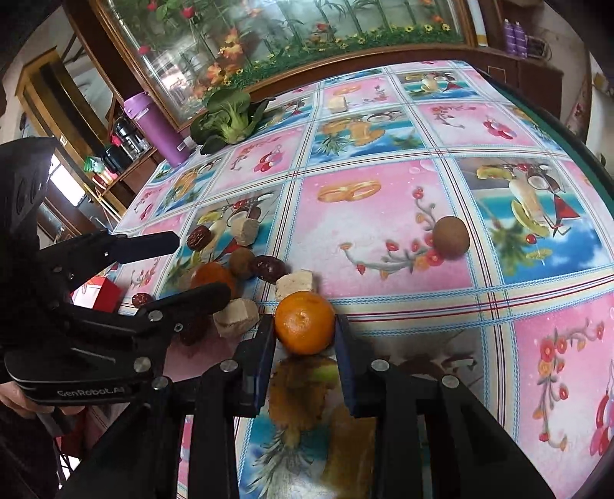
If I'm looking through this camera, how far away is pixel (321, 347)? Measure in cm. 11.2 cm
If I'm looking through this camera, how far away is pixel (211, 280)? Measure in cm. 15.4 cm
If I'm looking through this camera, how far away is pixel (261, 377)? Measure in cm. 7.7 cm
